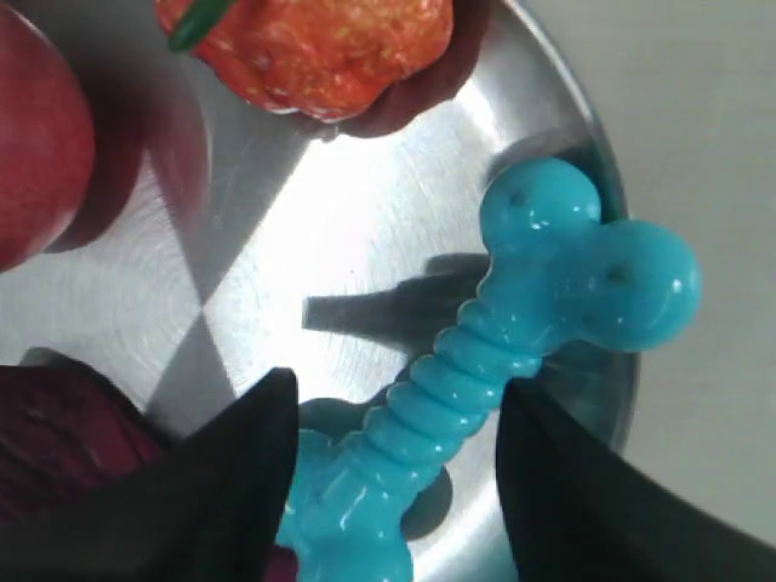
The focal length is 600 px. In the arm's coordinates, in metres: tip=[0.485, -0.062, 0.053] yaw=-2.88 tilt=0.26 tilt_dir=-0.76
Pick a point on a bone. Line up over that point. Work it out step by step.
Bone: pixel (485, 352)
Going straight down, the gripper lands at: (408, 381)
Gap right in the picture ≈ 0.019 m
Gap up in the picture ≈ 0.009 m
Picture right, in the arm's axes = (cos(yaw), sin(yaw)) = (cos(-2.88), sin(-2.88)) = (-0.966, -0.259)
Picture up, in the arm's axes = (-sin(yaw), cos(yaw)) = (0.259, -0.966)
Move = gap right × picture right + gap up × picture up = 0.019 × (-0.966, -0.259) + 0.009 × (0.259, -0.966) = (-0.016, -0.014) m
Target = tip + move = (0.485, -0.062) + (-0.016, -0.014) = (0.469, -0.076) m
Distance to move = √((-0.016)² + (-0.014)²) = 0.021 m
Lined up already (within 0.02 m)? 0.021 ≥ 0.02, so no
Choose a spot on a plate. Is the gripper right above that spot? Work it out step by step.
Plate: pixel (280, 243)
Going straight down, the gripper lands at: (408, 381)
Gap right in the picture ≈ -0.044 m
Gap up in the picture ≈ 0.032 m
Picture right, in the arm's axes = (cos(yaw), sin(yaw)) = (cos(-2.88), sin(-2.88)) = (-0.966, -0.259)
Picture up, in the arm's axes = (-sin(yaw), cos(yaw)) = (0.259, -0.966)
Move = gap right × picture right + gap up × picture up = -0.044 × (-0.966, -0.259) + 0.032 × (0.259, -0.966) = (0.051, -0.020) m
Target = tip + move = (0.485, -0.062) + (0.051, -0.020) = (0.536, -0.082) m
Distance to move = √(0.051² + (-0.020)²) = 0.055 m
Lined up (within 0.02 m)? 0.055 ≥ 0.02, so no
